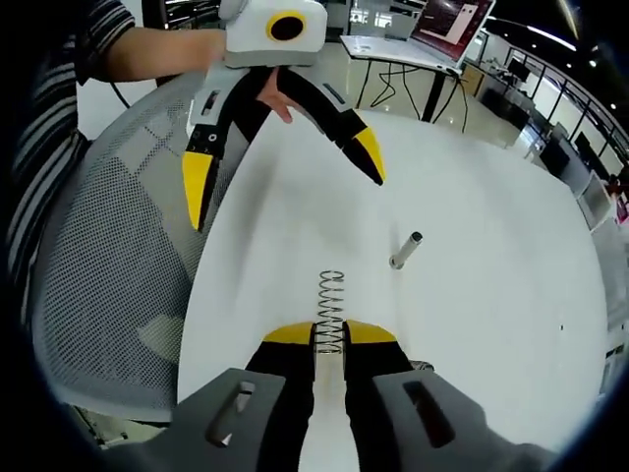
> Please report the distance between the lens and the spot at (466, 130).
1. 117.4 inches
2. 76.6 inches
2
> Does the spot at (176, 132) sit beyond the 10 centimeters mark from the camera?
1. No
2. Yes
2
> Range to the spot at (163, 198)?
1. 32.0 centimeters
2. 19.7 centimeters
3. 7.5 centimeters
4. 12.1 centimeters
2
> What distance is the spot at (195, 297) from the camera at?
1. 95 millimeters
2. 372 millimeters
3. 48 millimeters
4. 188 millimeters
4
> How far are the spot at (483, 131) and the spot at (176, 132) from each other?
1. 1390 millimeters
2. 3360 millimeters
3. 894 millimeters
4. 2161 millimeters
2
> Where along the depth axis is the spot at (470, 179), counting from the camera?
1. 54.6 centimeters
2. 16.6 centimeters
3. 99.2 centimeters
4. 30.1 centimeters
4
